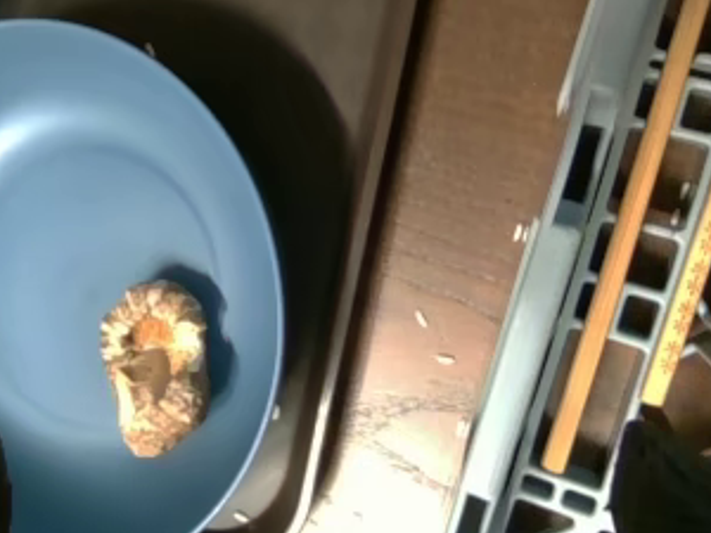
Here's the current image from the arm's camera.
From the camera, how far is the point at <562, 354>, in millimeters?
254mm from the camera.
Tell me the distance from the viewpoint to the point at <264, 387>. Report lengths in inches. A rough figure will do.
Maybe 10in.
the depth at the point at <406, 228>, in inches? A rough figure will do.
Approximately 11in.
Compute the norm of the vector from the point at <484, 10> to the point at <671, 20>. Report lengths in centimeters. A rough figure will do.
Around 6cm, point to point.
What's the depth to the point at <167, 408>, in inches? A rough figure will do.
I'd say 11in.
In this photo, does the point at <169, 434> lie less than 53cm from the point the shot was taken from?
Yes.
